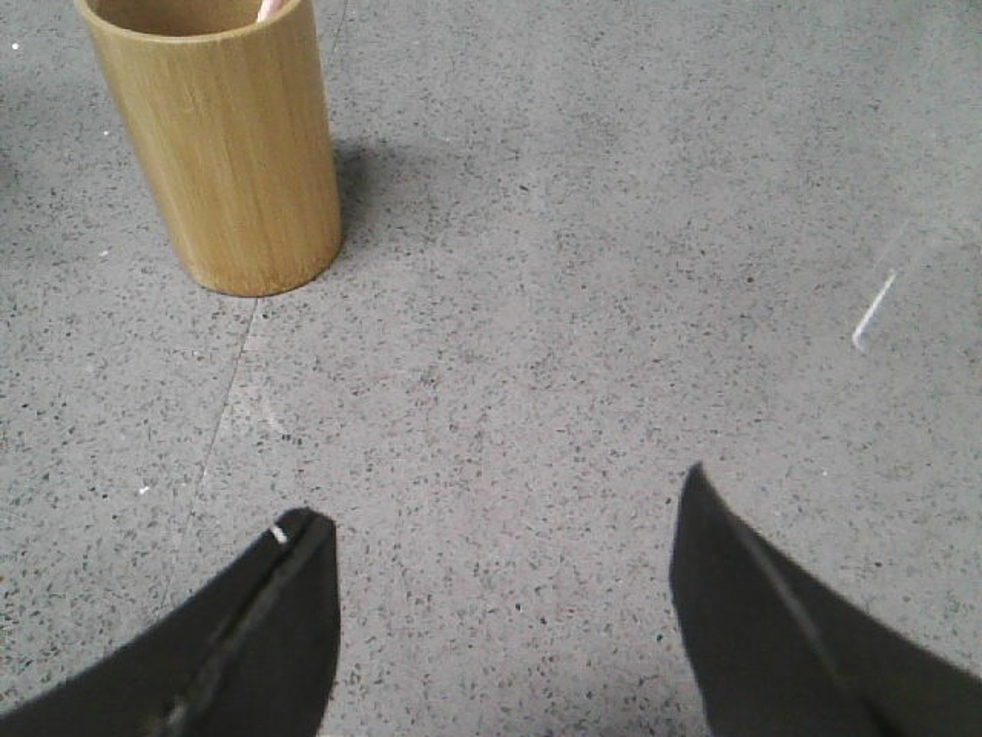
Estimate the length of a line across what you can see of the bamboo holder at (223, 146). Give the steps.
Actual span ≈ 7.7 cm
Edges: (135, 153), (329, 126)
Span in the image = sqrt((329 - 135)^2 + (153 - 126)^2) = 196 px
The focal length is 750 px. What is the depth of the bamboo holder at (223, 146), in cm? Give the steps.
Distance from the camera = focal length * actual span / span in the image = 750 * 7.7 / 196 = 29.5 cm
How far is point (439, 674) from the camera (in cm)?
26.2
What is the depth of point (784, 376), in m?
0.341
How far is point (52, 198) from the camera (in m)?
0.391
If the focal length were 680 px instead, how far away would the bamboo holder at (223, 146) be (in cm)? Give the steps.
Distance from the camera = focal length * actual span / span in the image = 680 * 7.7 / 196 = 26.7 cm
